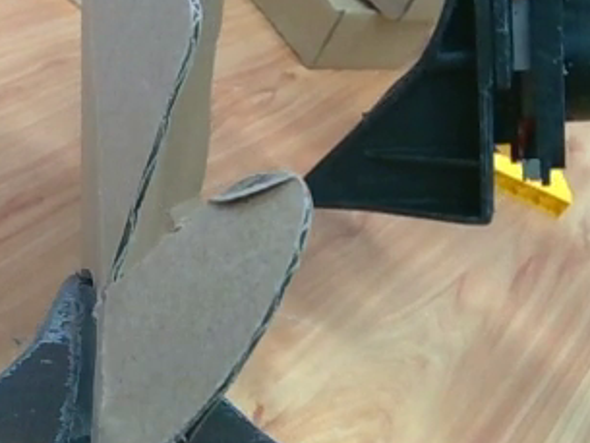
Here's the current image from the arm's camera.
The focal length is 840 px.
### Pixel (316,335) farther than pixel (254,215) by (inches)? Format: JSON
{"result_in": 14.2}

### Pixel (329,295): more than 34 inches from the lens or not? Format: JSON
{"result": false}

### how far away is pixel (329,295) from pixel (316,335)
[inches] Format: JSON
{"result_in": 1.2}

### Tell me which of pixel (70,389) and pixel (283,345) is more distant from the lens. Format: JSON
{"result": "pixel (283,345)"}

